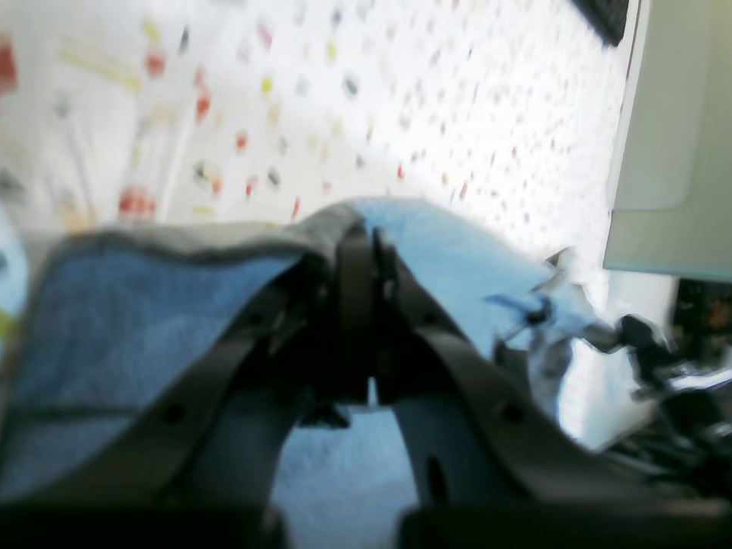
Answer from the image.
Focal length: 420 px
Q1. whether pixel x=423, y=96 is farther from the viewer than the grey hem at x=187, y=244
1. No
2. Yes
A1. 2

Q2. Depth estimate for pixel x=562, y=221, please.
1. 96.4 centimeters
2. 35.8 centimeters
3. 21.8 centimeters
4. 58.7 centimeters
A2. 4

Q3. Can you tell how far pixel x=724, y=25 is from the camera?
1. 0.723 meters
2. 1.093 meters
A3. 1

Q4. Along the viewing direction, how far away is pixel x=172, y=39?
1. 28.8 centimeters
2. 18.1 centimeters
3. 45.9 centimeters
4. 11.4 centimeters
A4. 2

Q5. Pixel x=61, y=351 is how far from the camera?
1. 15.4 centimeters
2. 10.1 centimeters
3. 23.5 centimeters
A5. 1

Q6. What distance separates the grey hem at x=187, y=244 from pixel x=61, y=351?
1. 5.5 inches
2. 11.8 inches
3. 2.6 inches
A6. 3

